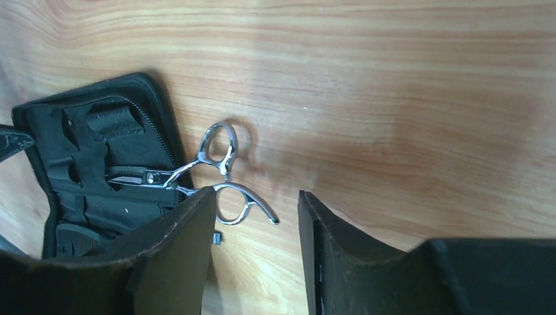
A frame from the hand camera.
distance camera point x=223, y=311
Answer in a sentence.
From the lens, point x=223, y=311 is about 23.3 centimetres away.
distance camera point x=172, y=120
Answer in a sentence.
From the lens, point x=172, y=120 is about 18.6 centimetres away.
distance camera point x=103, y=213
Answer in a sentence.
From the lens, point x=103, y=213 is about 26.2 centimetres away.
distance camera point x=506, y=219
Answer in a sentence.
From the lens, point x=506, y=219 is about 11.6 centimetres away.
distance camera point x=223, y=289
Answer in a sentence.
From the lens, point x=223, y=289 is about 22.4 centimetres away.
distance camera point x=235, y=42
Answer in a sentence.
From the lens, point x=235, y=42 is about 14.9 centimetres away.
